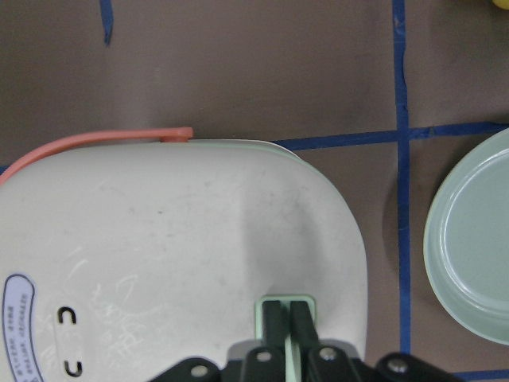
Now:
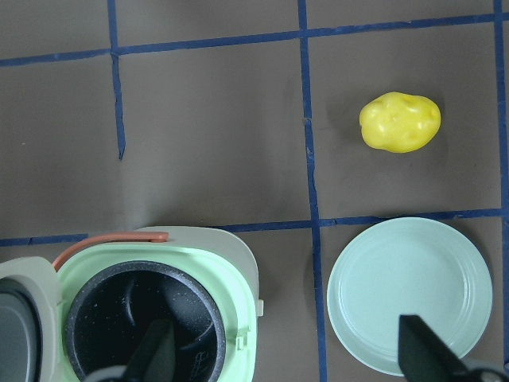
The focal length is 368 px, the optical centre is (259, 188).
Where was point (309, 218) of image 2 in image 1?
[395, 127]
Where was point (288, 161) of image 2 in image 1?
[365, 38]
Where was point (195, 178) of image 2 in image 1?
[222, 70]
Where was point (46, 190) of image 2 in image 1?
[0, 96]
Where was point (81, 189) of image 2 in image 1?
[51, 91]
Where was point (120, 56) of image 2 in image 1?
out of view
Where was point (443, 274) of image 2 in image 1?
out of view
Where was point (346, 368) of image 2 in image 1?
[438, 336]
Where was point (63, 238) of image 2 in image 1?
hidden
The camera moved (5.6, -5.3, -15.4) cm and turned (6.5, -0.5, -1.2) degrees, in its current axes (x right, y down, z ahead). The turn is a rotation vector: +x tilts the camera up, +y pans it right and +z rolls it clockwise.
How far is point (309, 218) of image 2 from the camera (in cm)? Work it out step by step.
Same point in image 1: (395, 127)
Lens distortion: small
Without the rotation = (395, 127) rotated by (-6.5, 0.5, 1.2) degrees = (398, 172)
Parallax in x = 398 - 309 = 89 px
Pixels from centre = 398 - 259 = 139 px
Depth = (focal length * move right - pixels from centre * move ahead) / parallax = (368 * 5.6 - 139 * (-15.4)) / 89 = (2060.8 - (-2140.6)) / 89 = 4201.4 / 89 = 47.2 cm
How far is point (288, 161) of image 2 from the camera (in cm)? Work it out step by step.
Same point in image 1: (365, 38)
Lens distortion: small
Without the rotation = (365, 38) rotated by (-6.5, 0.5, 1.2) degrees = (367, 87)
Parallax in x = 367 - 288 = 79 px
Pixels from centre = 367 - 259 = 108 px
Depth = (focal length * move right - pixels from centre * move ahead) / parallax = (368 * 5.6 - 108 * (-15.4)) / 79 = (2060.8 - (-1663.2)) / 79 = 3724 / 79 = 47.1 cm
